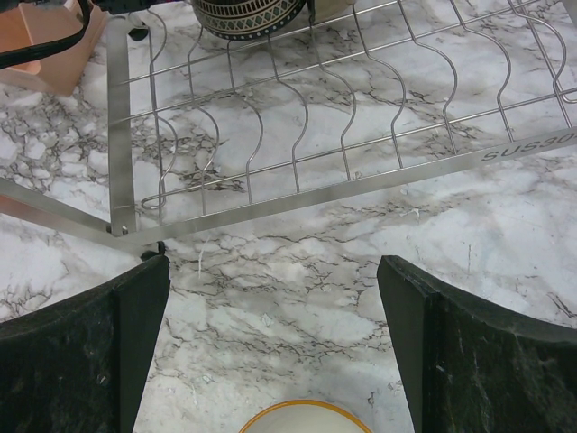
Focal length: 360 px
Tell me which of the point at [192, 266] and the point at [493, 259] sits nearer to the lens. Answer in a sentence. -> Between the point at [493, 259] and the point at [192, 266], the nearer to the camera turns out to be the point at [493, 259].
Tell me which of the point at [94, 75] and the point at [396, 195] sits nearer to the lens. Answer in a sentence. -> Between the point at [396, 195] and the point at [94, 75], the nearer to the camera turns out to be the point at [396, 195].
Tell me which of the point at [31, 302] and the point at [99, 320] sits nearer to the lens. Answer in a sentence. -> Between the point at [99, 320] and the point at [31, 302], the nearer to the camera turns out to be the point at [99, 320].
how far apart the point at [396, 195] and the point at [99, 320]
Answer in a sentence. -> Measured in 3D, the distance from the point at [396, 195] to the point at [99, 320] is 25.3 centimetres.
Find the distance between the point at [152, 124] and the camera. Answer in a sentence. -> Looking through the camera, the point at [152, 124] is about 37.0 centimetres away.
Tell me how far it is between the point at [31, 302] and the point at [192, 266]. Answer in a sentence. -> Measured point to point, the point at [31, 302] and the point at [192, 266] are 17.4 centimetres apart.
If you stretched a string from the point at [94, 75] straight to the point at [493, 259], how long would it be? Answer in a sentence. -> The distance of the point at [94, 75] from the point at [493, 259] is about 45.1 centimetres.
